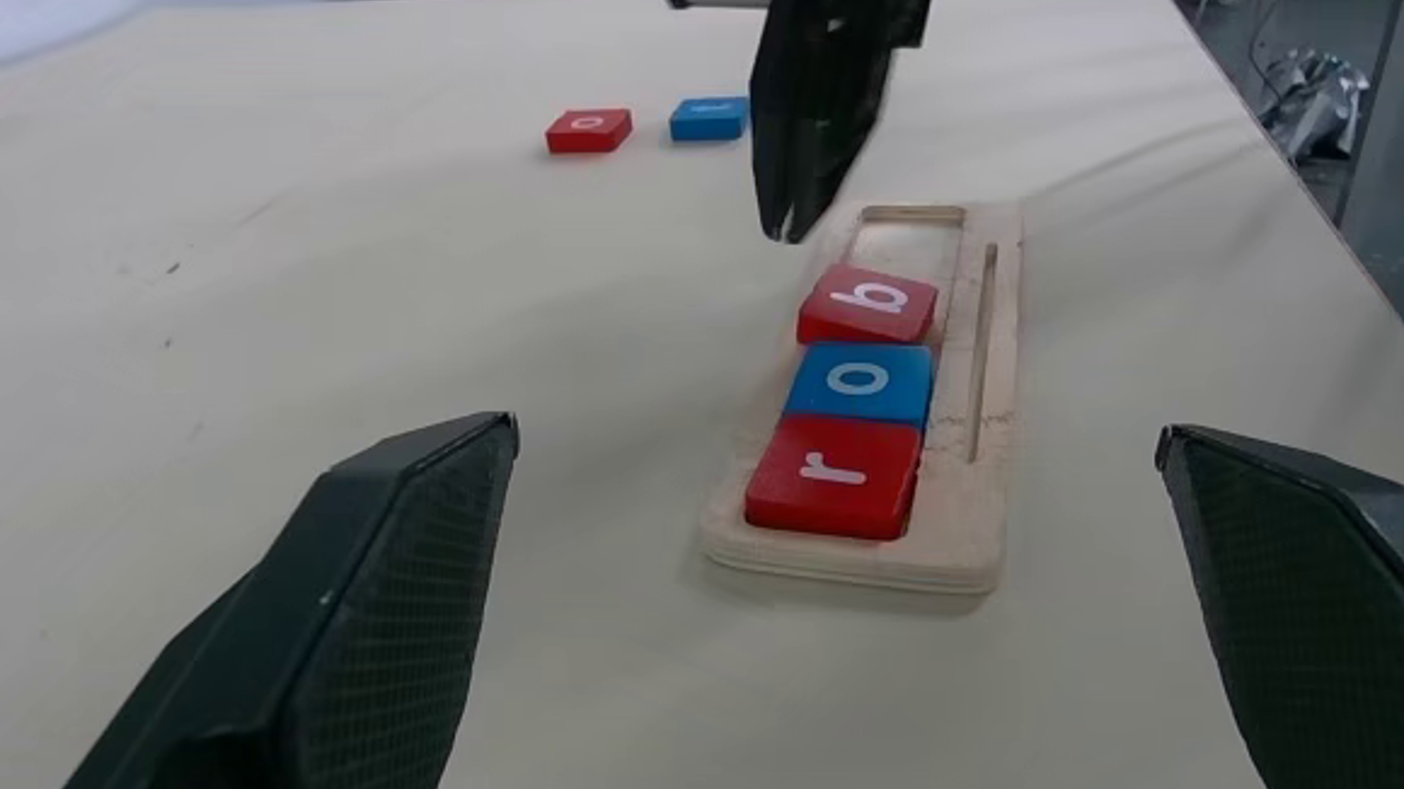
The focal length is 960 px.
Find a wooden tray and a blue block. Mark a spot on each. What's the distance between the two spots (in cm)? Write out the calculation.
Wooden tray: pixel (964, 250), depth ≈ 29.5 cm
Blue block: pixel (879, 383), depth ≈ 22.4 cm
Gap across the image ≈ 5.5 cm
Depth gap = 29.5 − 22.4 = 7.1 cm
Total distance = √(gap across the image² + depth gap²) = √(5.5² + 7.1²) = 9.0 cm
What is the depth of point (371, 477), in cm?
7.7
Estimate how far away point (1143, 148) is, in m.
0.369
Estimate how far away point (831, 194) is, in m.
0.256
